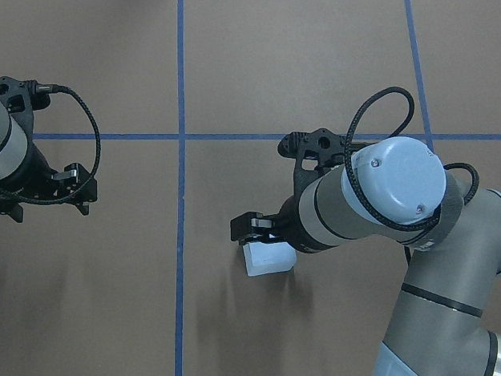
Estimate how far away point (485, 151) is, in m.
0.895
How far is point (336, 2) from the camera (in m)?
0.993
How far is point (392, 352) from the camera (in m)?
0.528
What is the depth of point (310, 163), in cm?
88.6
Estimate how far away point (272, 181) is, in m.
0.876
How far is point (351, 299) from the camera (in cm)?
81.0
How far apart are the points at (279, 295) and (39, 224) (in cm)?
37.2
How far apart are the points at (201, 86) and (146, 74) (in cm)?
9.5
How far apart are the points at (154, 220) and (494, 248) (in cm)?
47.6
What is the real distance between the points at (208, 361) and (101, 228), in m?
0.251
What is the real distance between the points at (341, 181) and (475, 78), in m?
0.572
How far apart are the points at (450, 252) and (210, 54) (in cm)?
57.2
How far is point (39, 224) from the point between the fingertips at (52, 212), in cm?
10.2
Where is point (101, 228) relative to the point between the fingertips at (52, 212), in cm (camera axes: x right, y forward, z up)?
5.1, 9.1, -2.7
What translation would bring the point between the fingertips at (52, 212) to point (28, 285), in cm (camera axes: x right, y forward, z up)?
-5.0, 5.8, -10.8
